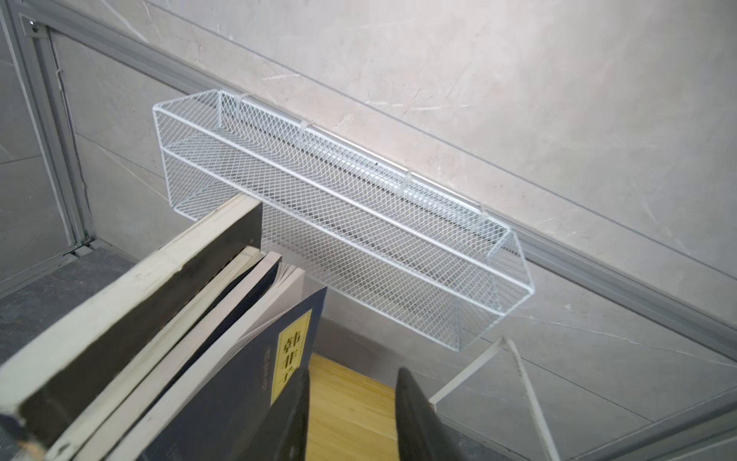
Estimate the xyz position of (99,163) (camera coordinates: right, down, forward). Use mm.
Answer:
(-507, -126, 512)

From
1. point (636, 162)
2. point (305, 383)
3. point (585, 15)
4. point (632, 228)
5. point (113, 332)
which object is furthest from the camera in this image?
point (632, 228)

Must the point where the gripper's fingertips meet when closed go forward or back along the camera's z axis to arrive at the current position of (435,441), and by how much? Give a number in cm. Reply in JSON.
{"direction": "back", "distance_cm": 3.5}

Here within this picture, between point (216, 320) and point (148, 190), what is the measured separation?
502 millimetres

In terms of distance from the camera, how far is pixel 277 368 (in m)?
0.195

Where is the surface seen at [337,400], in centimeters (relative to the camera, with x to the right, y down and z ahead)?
(-2.0, 19.1, 31.3)

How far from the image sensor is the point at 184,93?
1.299 feet

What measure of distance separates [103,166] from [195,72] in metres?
0.330

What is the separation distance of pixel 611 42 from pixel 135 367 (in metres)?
0.454

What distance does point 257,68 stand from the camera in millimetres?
353

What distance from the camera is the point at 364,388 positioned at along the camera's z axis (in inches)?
13.14

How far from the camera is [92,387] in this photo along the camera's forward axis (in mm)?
107

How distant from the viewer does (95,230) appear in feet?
1.986

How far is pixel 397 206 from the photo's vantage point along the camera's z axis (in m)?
0.375

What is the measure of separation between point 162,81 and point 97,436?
1.517 feet

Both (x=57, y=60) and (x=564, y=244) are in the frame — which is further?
(x=57, y=60)

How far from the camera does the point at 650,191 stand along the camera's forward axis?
0.307 m

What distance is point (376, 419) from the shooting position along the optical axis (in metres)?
0.312

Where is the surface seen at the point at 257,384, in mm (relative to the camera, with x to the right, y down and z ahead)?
(-67, 98, 178)

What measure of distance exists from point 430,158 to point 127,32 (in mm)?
466

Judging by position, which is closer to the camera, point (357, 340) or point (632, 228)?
point (632, 228)

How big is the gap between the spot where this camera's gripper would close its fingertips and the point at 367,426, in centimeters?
26.5

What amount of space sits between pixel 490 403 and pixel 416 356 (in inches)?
7.25

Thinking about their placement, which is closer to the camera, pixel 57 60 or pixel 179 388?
pixel 179 388

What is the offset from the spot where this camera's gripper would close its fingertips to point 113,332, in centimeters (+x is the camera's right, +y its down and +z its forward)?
(-10.3, -1.1, 1.4)

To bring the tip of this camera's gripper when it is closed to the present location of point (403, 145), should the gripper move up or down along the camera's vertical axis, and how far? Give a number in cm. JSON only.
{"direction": "up", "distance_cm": 15.9}

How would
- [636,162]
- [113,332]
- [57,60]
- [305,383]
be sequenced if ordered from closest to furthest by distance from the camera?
[305,383]
[113,332]
[636,162]
[57,60]
